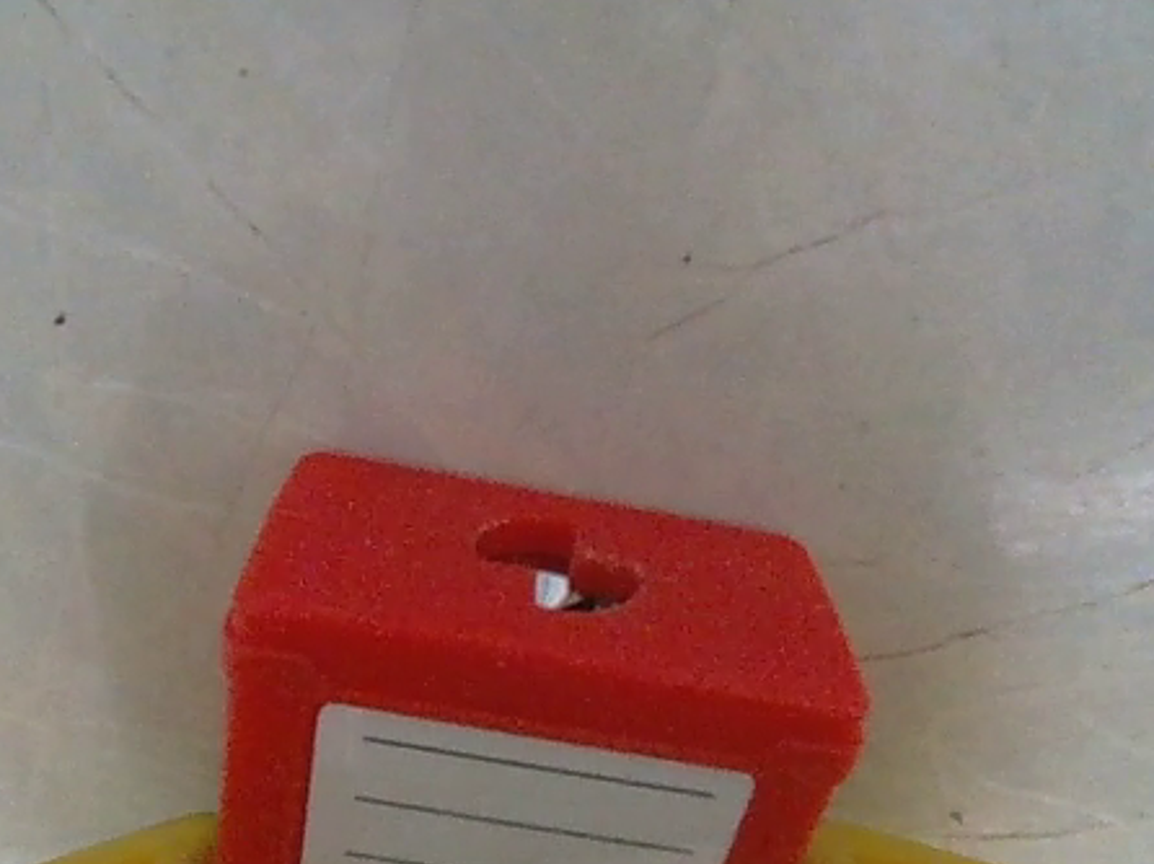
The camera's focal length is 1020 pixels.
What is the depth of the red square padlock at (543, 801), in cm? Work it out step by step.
Physical size ≈ 3.8 cm
Opposite edges: (229, 754), (805, 841)
Size in pixels = √((805 - 229)² + (841 - 754)²) = 583 px
Distance from the camera = focal length × physical size / size in pixels = 1020 × 3.8 / 583 = 6.6 cm
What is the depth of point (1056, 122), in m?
0.062
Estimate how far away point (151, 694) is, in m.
0.087
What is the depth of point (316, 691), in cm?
6.1
